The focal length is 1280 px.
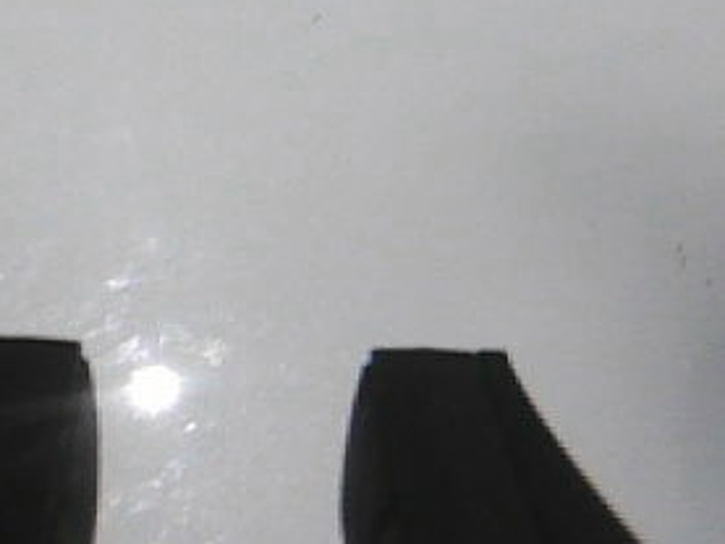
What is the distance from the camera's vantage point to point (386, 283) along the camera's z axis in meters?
0.565

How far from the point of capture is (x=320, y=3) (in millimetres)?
657

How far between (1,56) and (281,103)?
0.151 meters

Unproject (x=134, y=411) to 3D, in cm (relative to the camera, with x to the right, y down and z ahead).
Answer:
(-9.4, 5.8, 53.3)

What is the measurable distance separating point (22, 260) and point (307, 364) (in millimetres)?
141

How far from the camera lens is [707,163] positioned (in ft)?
1.956

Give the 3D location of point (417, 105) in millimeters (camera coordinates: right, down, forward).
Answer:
(27, -80, 618)

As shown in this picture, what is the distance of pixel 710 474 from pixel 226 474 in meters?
0.185

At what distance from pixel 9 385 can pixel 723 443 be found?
452mm

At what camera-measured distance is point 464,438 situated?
10.5 cm

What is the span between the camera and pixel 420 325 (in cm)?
55.4

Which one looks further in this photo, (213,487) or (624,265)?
(624,265)

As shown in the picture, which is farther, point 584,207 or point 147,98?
point 147,98

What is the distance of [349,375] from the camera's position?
54.2cm

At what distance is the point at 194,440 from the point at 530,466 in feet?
1.430

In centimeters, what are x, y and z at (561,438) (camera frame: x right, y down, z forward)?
(7.7, 6.4, 52.7)

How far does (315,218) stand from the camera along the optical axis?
0.584 meters

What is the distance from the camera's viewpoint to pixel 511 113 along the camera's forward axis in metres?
0.615

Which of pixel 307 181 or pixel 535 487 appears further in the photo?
pixel 307 181

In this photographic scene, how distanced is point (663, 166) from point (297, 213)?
0.546 ft

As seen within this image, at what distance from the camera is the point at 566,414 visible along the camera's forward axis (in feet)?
1.745

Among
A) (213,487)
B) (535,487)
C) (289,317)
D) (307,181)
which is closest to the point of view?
(535,487)

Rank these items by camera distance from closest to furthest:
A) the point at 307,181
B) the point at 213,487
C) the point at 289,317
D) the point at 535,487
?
the point at 535,487
the point at 213,487
the point at 289,317
the point at 307,181
